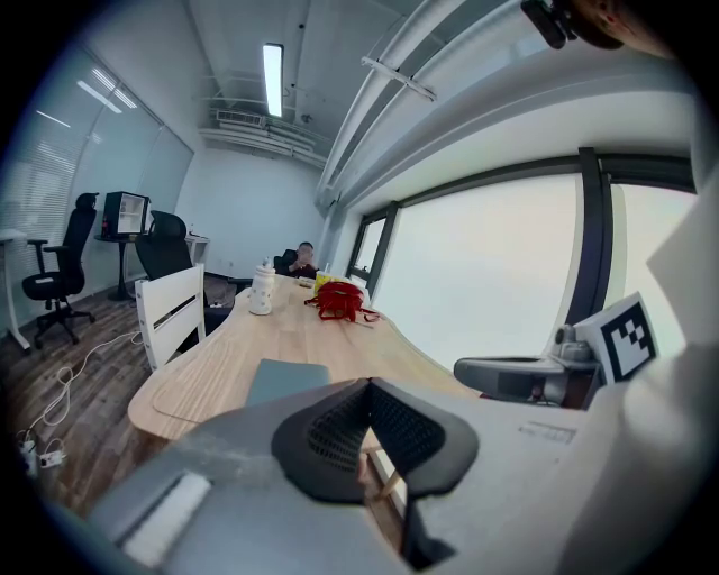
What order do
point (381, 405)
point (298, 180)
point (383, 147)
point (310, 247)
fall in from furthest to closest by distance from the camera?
1. point (298, 180)
2. point (310, 247)
3. point (383, 147)
4. point (381, 405)

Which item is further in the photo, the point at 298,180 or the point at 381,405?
the point at 298,180

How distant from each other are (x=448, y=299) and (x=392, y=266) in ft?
2.588

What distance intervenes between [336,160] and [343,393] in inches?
79.23

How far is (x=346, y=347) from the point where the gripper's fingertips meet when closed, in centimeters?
42.0

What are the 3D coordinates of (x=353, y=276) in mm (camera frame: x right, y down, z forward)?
(-154, -200, 2529)

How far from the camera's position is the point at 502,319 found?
67.0 centimetres

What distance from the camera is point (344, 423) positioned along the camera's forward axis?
7.7 cm

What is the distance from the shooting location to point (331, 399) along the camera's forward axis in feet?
0.262

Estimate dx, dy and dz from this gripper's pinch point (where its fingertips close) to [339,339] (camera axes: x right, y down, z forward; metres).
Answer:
(-0.086, 0.111, 0.434)

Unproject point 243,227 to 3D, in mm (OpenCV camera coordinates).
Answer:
(-2291, -1198, 2720)

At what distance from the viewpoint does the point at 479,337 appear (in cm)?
76.4

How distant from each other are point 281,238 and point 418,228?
2671mm

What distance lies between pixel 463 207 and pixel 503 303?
706 millimetres

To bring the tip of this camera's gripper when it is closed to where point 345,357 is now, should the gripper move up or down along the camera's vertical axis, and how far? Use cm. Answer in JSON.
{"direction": "down", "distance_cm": 13.3}

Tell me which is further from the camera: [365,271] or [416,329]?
[365,271]

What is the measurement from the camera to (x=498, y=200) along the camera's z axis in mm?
753

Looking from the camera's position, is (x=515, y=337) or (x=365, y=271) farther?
(x=365, y=271)

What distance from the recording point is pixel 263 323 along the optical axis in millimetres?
482

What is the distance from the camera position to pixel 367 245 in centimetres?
233.1

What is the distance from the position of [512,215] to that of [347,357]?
1.034 meters

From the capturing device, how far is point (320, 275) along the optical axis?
0.922 metres

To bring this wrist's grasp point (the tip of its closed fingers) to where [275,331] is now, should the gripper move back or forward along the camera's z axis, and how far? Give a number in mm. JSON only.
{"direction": "forward", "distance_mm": 354}

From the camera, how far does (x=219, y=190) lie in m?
2.368

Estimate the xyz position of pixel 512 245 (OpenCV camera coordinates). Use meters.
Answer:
(0.743, -0.224, 0.668)

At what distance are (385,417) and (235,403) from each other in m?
0.267

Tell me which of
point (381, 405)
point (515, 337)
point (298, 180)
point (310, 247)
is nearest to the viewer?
point (381, 405)
